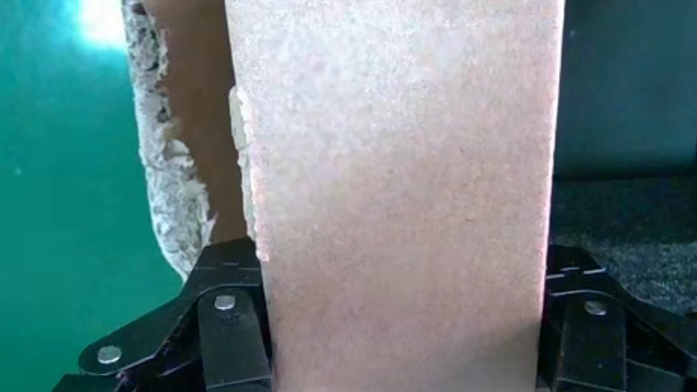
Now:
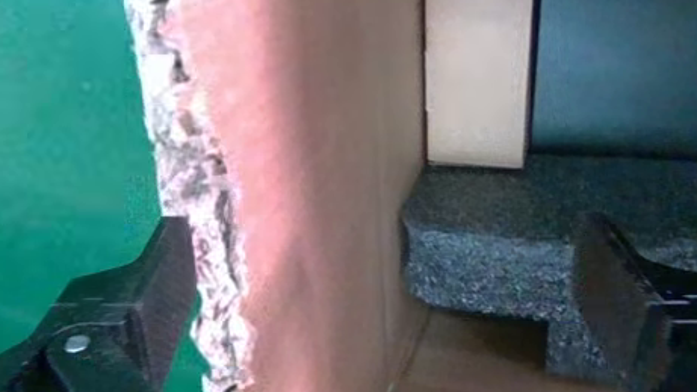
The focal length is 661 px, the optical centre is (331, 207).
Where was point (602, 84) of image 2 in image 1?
hidden
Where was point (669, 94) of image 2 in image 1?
hidden
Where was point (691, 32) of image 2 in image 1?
hidden
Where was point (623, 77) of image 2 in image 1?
hidden
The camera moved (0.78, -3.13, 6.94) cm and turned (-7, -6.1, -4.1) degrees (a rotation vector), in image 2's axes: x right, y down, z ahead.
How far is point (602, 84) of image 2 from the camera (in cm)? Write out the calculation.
Match in image 1: hidden, so can't triangulate
Depth by eye ≈ 31.6 cm
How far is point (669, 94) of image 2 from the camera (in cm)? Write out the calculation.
Match in image 1: hidden, so can't triangulate
Depth by eye ≈ 30.8 cm
